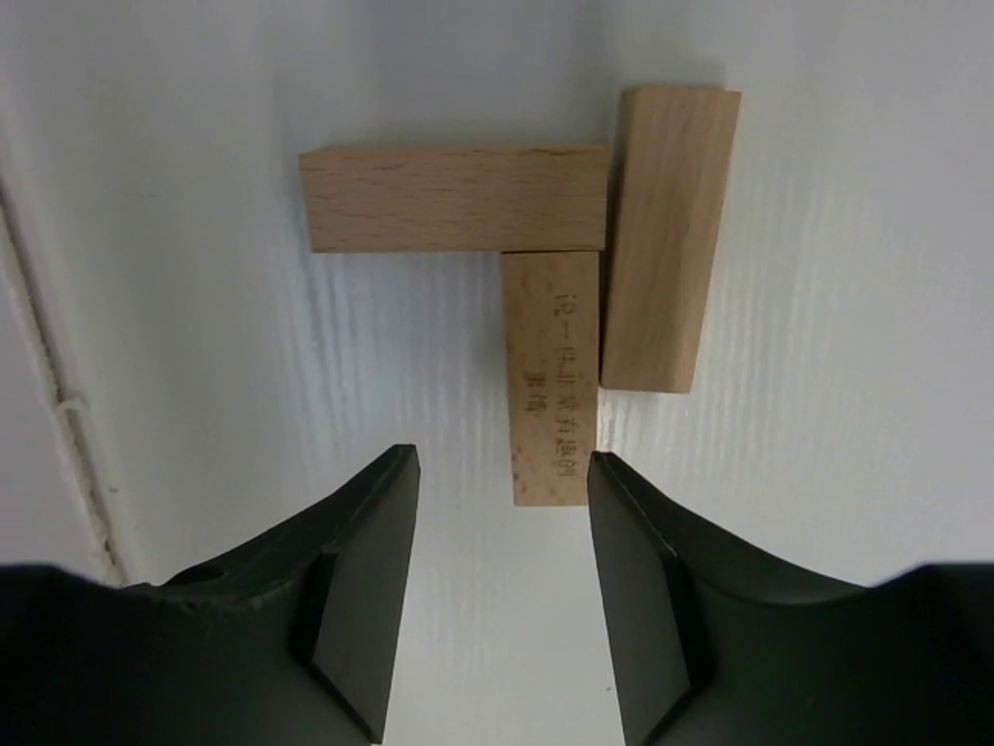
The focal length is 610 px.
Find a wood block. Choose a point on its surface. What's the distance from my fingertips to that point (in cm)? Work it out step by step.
Where the fingertips would meet: at (496, 469), depth ≈ 14.9 cm
Wood block: at (681, 128), depth ≈ 13.9 cm
Forward = object depth - fingertip depth = 13.9 - 14.9 = -1.0 cm
Right of the fingertips ≈ 4.2 cm
Down from the fingertips ≈ -7.9 cm
Straight-line distance = √(forward² + right² + down²) = √((-1.0)² + 4.2² + (-7.9)²) = 9.0 cm
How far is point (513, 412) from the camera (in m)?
0.17
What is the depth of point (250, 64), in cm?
15.0
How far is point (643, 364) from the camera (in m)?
0.16
